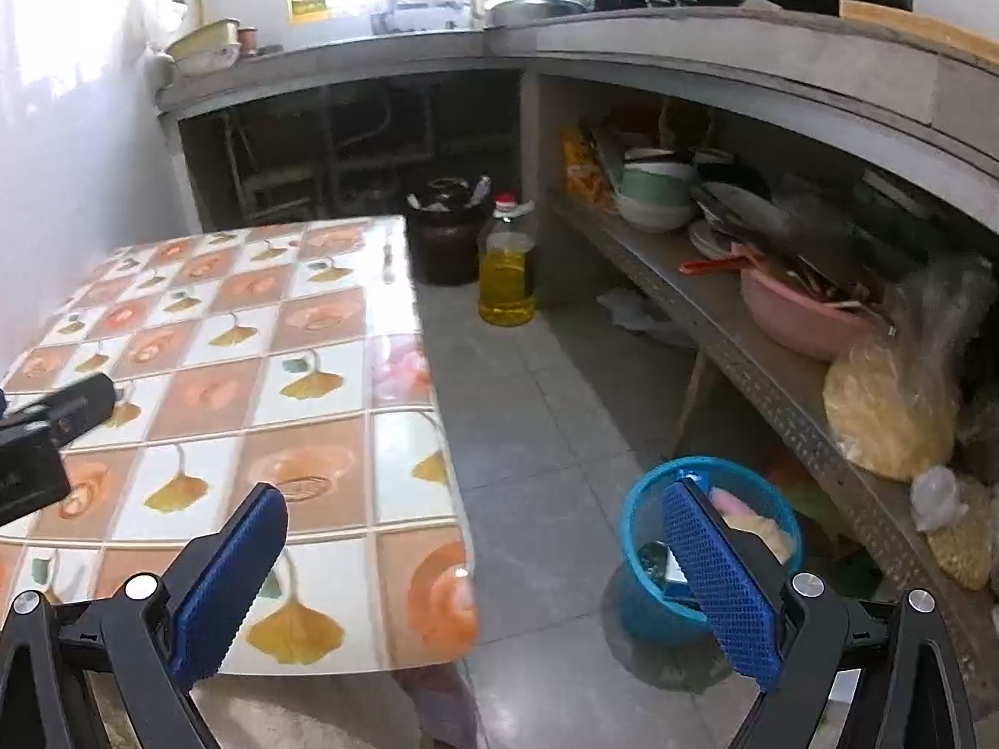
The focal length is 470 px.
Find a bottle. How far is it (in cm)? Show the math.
Position in the image: (508, 246)
Opposite edges: (506, 192), (506, 325)
Size in the image = 325 - 192 = 133 px
True size ~ 34.6 cm
Depth = focal length * true size / size in the image = 470 * 34.6 / 133 = 122.3 cm
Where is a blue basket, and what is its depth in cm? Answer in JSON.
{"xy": [651, 616], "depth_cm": 48.0}
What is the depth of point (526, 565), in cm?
69.6
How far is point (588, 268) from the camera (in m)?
1.24
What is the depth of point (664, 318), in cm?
114.1
